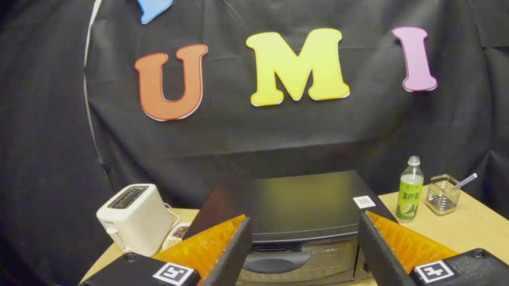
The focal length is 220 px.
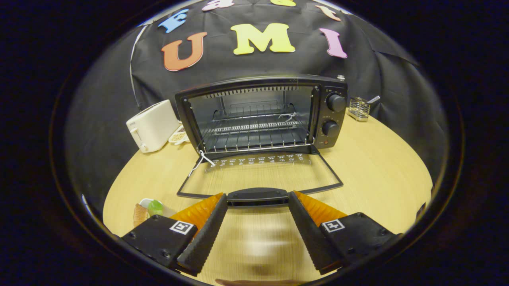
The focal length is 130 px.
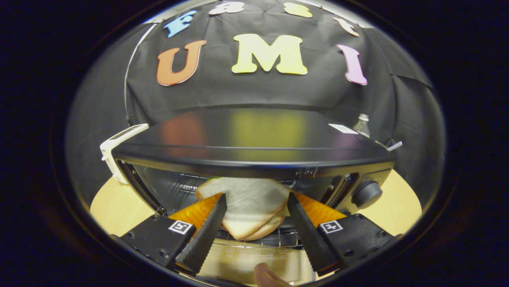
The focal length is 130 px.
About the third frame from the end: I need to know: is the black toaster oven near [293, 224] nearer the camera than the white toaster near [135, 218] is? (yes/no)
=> yes
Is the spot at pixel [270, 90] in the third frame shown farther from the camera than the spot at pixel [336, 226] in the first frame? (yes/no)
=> yes
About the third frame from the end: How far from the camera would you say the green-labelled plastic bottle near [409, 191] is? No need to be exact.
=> 420 mm
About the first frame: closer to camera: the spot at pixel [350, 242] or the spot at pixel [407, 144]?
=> the spot at pixel [350, 242]
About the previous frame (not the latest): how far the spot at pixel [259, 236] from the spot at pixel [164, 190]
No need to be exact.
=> 228 mm
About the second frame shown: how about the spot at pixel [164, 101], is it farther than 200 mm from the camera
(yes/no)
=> yes
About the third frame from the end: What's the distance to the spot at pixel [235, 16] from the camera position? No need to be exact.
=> 701 mm
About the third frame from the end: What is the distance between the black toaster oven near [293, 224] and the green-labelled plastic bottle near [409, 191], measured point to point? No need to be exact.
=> 330 mm
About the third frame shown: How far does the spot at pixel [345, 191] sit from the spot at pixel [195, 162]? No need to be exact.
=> 124 mm
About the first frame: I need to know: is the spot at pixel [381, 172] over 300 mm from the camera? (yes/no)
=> yes
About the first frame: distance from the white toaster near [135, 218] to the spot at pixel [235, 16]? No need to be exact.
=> 812 mm
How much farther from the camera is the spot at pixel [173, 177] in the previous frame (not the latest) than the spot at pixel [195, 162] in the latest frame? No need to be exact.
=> 178 mm
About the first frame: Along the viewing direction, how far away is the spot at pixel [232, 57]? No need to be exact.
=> 732 mm
